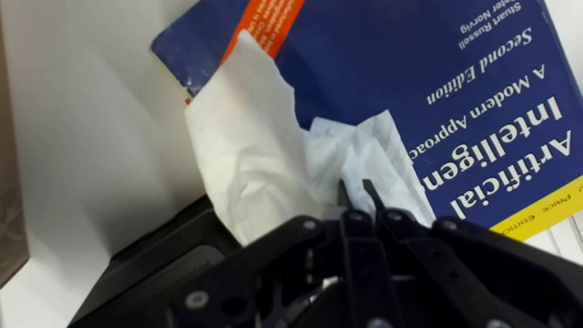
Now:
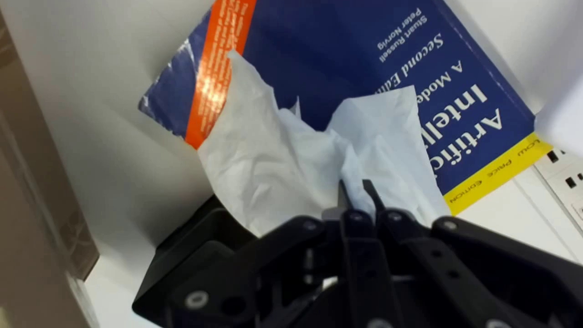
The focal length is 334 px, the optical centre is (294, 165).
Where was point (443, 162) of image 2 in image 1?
[498, 187]
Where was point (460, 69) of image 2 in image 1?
[541, 75]
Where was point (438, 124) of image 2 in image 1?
[503, 138]
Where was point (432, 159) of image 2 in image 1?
[487, 181]
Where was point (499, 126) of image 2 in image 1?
[566, 152]
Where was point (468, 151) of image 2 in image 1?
[528, 177]
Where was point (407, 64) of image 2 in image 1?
[487, 57]
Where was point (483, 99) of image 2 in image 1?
[558, 116]
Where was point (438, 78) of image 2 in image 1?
[516, 82]
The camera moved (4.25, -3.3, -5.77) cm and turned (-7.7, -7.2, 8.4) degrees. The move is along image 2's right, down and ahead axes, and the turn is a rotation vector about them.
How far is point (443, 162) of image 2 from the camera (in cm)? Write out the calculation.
Match in image 1: (498, 187)
Lens distortion: small
Without the rotation = (498, 187) rotated by (7.7, 7.2, -8.4) degrees = (560, 106)
Disparity in x = 560 - 443 = 117 px
Pixels from centre = 560 - 294 = 266 px
Depth = (focal length * move right - pixels from centre * move ahead) / disparity = (334 * 4.25 - 266 * (-5.77)) / 117 = (1419.5 - (-1534.82)) / 117 = 2954.32 / 117 = 25.3 cm
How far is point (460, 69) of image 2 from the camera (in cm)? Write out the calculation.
Match in image 1: (541, 75)
Lens distortion: small
Without the rotation = (541, 75) rotated by (7.7, 7.2, -8.4) degrees = (608, -34)
Disparity in x = 608 - 460 = 148 px
Pixels from centre = 608 - 294 = 314 px
Depth = (focal length * move right - pixels from centre * move ahead) / disparity = (334 * 4.25 - 314 * (-5.77)) / 148 = (1419.5 - (-1811.78)) / 148 = 3231.28 / 148 = 21.8 cm
